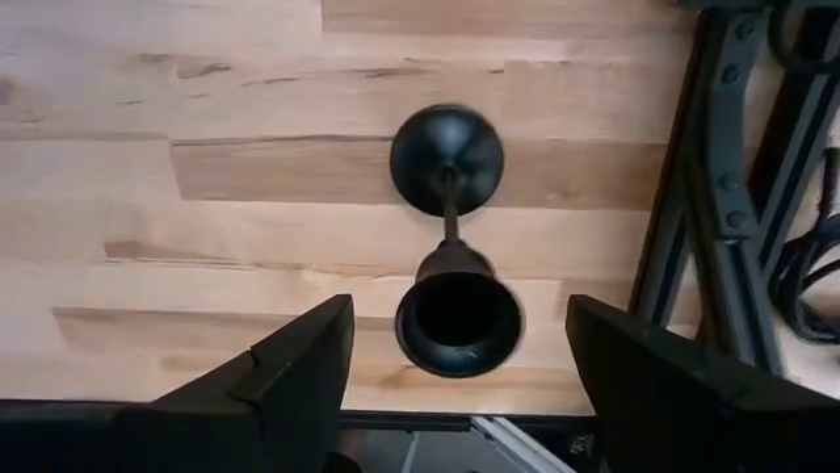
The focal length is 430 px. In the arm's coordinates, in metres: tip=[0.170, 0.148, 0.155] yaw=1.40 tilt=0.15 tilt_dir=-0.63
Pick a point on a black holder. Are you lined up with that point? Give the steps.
Black holder: pixel (460, 314)
Going straight down, the gripper lands at: (466, 293)
Error right in the picture ≈ -0.002 m
Error up in the picture ≈ -0.006 m
Picture right, in the arm's axes = (cos(yaw), sin(yaw)) = (cos(1.40), sin(1.40)) = (0.170, 0.985)
Picture up, in the arm's axes = (-sin(yaw), cos(yaw)) = (-0.985, 0.170)
Move = error right × picture right + error up × picture up = -0.002 × (0.170, 0.985) + (-0.006) × (-0.985, 0.170) = (0.006, -0.003) m
New position = tip + move = (0.170, 0.148) + (0.006, -0.003) = (0.176, 0.145) m
Distance to move = √(0.006² + (-0.003)²) = 0.007 m
Lined up (within 0.02 m)? 0.007 < 0.02, so yes
